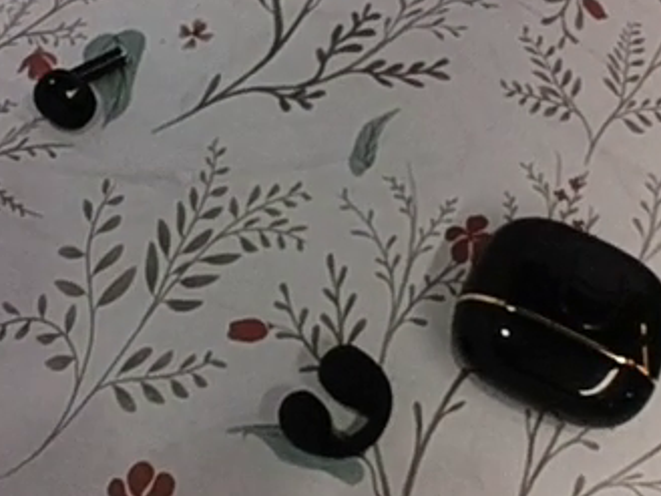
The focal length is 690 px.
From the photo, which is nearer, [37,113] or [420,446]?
[420,446]

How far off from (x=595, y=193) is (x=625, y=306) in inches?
1.85

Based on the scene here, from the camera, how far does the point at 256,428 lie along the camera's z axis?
15.7 cm

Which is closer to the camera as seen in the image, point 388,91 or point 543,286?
point 543,286

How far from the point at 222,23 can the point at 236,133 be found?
0.040m

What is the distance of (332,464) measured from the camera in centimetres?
15.5

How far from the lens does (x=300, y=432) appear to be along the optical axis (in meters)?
0.152

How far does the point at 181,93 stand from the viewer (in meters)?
0.189

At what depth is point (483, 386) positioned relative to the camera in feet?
0.538

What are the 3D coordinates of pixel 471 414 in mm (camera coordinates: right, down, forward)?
(34, 41, 161)

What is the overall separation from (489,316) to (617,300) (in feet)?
0.103

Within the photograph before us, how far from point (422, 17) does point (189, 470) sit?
14.9 centimetres

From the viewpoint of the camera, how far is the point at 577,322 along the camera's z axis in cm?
14.7

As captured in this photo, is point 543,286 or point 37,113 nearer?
point 543,286

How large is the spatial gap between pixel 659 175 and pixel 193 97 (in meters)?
0.140

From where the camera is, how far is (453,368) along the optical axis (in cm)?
16.5

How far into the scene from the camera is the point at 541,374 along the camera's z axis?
5.82 inches

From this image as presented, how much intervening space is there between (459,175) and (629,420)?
81 millimetres

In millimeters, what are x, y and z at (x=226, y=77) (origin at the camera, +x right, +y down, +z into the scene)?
(-30, -49, 193)

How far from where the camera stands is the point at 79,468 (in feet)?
0.492

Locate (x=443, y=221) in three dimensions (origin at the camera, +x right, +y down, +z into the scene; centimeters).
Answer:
(3.0, -0.7, 18.0)
